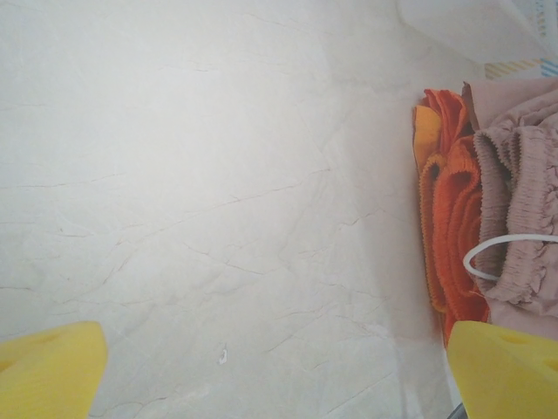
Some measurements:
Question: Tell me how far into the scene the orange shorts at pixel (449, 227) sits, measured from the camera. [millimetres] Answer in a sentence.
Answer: The estimated depth of the orange shorts at pixel (449, 227) from the camera is 345 mm.

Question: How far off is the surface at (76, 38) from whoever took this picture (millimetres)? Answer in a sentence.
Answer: Along the camera's viewing axis, the surface at (76, 38) is 156 mm out.

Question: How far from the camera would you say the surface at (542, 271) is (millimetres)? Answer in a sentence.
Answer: In this image, the depth of the surface at (542, 271) is roughly 302 mm.

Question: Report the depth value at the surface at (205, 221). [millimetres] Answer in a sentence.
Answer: Looking through the camera, the surface at (205, 221) is about 195 mm away.

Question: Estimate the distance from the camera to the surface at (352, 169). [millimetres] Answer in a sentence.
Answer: The surface at (352, 169) appears at a camera distance of 299 mm.

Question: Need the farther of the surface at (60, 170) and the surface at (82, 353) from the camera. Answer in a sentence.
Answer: Between the surface at (60, 170) and the surface at (82, 353), the greater distance from the camera belongs to the surface at (60, 170).

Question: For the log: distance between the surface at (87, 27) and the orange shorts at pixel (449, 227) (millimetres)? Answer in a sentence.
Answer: The direct distance between the surface at (87, 27) and the orange shorts at pixel (449, 227) works out to 340 mm.

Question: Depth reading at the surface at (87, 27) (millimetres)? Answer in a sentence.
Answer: The z-distance from the camera to the surface at (87, 27) is 160 mm.

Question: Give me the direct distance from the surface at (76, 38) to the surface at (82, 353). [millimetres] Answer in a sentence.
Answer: The vector from the surface at (76, 38) to the surface at (82, 353) has a length of 142 mm.

